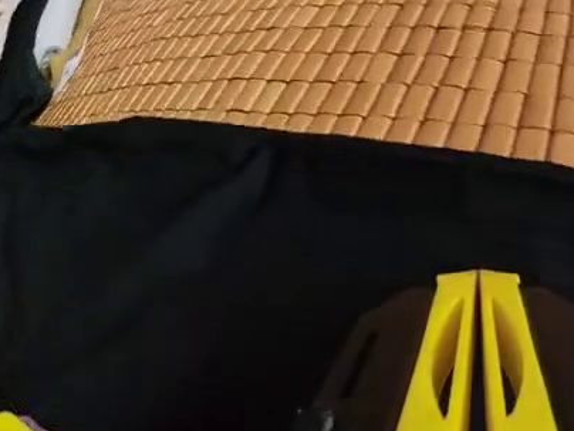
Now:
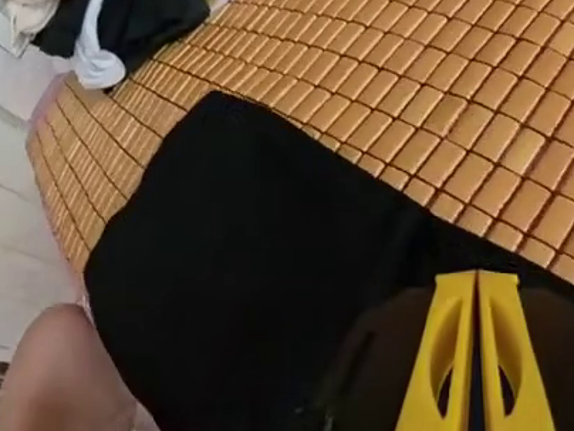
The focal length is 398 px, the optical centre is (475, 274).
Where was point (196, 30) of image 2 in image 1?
[44, 111]
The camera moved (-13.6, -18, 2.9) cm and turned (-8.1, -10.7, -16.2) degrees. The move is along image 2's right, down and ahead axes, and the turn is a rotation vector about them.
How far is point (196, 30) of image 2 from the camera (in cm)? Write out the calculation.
Same point in image 1: (44, 111)
Lens distortion: too large to triangulate
Depth by eye ≈ 47.5 cm
